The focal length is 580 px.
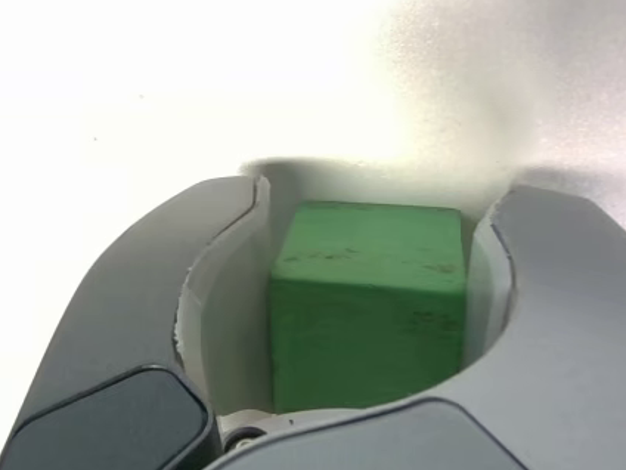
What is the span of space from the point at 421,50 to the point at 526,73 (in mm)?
23

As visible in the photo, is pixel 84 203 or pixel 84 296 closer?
pixel 84 296

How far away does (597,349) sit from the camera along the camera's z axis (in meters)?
0.069

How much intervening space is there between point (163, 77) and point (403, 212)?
70 millimetres

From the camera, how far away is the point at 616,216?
0.467 feet

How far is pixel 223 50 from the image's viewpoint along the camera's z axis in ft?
0.459

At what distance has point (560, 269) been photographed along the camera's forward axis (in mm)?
82

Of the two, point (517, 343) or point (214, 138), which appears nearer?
point (517, 343)

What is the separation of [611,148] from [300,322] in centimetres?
8.1

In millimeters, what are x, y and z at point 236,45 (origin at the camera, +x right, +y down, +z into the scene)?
(-19, -46, 139)

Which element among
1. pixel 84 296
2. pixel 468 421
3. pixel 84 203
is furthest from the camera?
pixel 84 203

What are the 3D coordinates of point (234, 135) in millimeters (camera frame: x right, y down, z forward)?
(-21, -26, 149)

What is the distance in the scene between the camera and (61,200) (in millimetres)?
168

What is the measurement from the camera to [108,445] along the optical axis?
0.209ft

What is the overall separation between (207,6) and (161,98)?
2.7 cm

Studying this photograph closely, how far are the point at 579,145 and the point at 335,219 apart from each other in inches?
2.28

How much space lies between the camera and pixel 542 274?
81 mm

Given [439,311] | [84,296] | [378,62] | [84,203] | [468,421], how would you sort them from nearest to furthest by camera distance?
[468,421], [84,296], [439,311], [378,62], [84,203]

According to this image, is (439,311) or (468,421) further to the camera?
(439,311)

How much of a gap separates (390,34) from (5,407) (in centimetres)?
19.9

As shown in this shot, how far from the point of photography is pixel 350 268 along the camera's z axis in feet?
0.390

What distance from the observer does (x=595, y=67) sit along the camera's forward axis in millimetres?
128

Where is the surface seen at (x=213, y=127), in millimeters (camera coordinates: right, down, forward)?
(-26, -28, 149)
